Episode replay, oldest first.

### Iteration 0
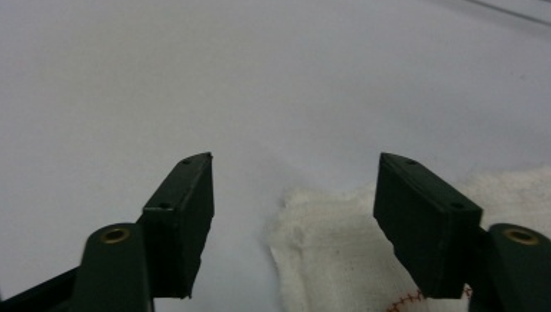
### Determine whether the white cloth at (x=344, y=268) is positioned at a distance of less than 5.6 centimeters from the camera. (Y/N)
N

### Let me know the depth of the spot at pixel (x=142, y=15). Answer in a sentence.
As far as I can tell, the spot at pixel (x=142, y=15) is 22.8 centimeters from the camera.


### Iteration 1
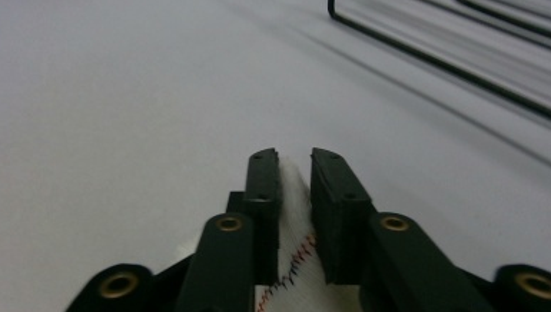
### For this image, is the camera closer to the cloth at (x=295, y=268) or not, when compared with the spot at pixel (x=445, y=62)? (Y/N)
Y


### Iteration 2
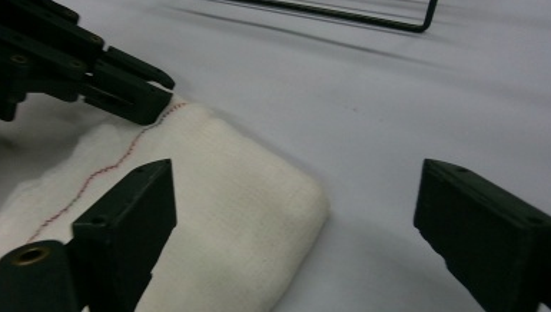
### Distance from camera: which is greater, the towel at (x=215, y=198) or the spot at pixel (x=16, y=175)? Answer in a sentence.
Of the two, the towel at (x=215, y=198) and the spot at pixel (x=16, y=175), the farther is the spot at pixel (x=16, y=175).

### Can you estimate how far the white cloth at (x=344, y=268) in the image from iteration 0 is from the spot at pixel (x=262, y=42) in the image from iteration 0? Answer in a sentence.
The white cloth at (x=344, y=268) in the image from iteration 0 lies at a distance from the spot at pixel (x=262, y=42) in the image from iteration 0 of about 14.4 centimeters.


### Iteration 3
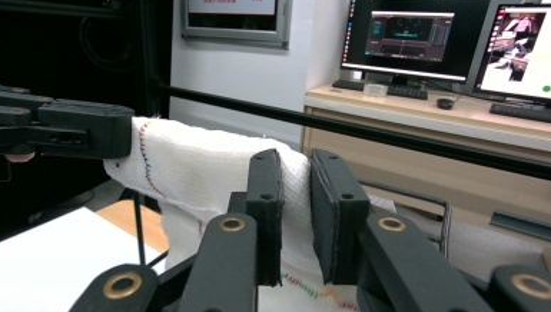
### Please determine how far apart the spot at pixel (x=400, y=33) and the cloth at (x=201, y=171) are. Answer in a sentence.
A string stretched from the spot at pixel (x=400, y=33) to the cloth at (x=201, y=171) would measure 165.8 centimeters.

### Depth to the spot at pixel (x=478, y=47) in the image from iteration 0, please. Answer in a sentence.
The distance from the camera to the spot at pixel (x=478, y=47) in the image from iteration 0 is 17.9 centimeters.


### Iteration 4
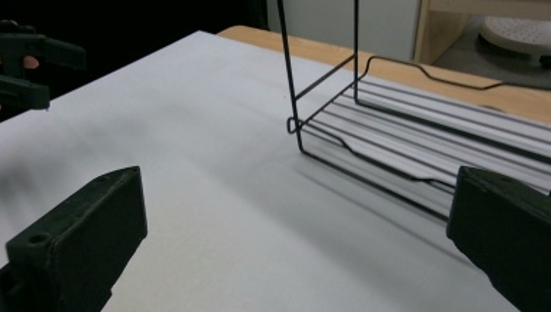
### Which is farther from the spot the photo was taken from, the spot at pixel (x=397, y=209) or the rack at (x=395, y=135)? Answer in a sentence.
For the spot at pixel (x=397, y=209) versus the rack at (x=395, y=135), the deeper object is the rack at (x=395, y=135).

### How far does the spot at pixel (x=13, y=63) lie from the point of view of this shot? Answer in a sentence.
The z-distance from the camera to the spot at pixel (x=13, y=63) is 30.6 centimeters.

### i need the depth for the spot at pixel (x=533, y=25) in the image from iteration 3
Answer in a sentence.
From the lens, the spot at pixel (x=533, y=25) in the image from iteration 3 is about 123.1 centimeters away.

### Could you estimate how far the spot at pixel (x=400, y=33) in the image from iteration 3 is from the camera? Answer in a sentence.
Seen from the camera, the spot at pixel (x=400, y=33) in the image from iteration 3 lies at a depth of 153.1 centimeters.

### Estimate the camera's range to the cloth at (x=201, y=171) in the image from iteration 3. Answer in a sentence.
From where the picture was taken, the cloth at (x=201, y=171) in the image from iteration 3 is about 12.6 centimeters away.

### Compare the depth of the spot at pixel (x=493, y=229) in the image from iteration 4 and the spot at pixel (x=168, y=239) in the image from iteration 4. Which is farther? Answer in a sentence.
When the spot at pixel (x=493, y=229) in the image from iteration 4 and the spot at pixel (x=168, y=239) in the image from iteration 4 are compared by camera distance, the farther is the spot at pixel (x=168, y=239) in the image from iteration 4.

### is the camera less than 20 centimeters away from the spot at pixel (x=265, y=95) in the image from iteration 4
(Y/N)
N

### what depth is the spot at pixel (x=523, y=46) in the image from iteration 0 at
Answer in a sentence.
Relative to the camera, the spot at pixel (x=523, y=46) in the image from iteration 0 sits at a depth of 17.6 centimeters.

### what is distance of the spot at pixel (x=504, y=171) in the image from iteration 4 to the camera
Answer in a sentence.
In camera coordinates, the spot at pixel (x=504, y=171) in the image from iteration 4 has a depth of 27.2 centimeters.

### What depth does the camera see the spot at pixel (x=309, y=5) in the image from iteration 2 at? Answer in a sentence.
The z-distance from the camera to the spot at pixel (x=309, y=5) in the image from iteration 2 is 23.2 centimeters.

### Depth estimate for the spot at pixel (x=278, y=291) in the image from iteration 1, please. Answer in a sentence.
Looking through the camera, the spot at pixel (x=278, y=291) in the image from iteration 1 is about 8.6 centimeters away.

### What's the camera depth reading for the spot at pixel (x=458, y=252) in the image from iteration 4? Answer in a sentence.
Seen from the camera, the spot at pixel (x=458, y=252) in the image from iteration 4 lies at a depth of 22.5 centimeters.

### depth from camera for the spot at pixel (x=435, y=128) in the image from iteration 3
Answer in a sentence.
The z-distance from the camera to the spot at pixel (x=435, y=128) in the image from iteration 3 is 117.0 centimeters.

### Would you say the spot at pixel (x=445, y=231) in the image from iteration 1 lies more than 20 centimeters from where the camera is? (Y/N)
N

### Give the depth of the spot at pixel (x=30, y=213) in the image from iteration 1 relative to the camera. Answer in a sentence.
From the lens, the spot at pixel (x=30, y=213) in the image from iteration 1 is about 14.2 centimeters away.

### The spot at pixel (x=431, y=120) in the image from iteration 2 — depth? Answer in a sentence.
The distance between the lens and the spot at pixel (x=431, y=120) in the image from iteration 2 is 15.6 centimeters.

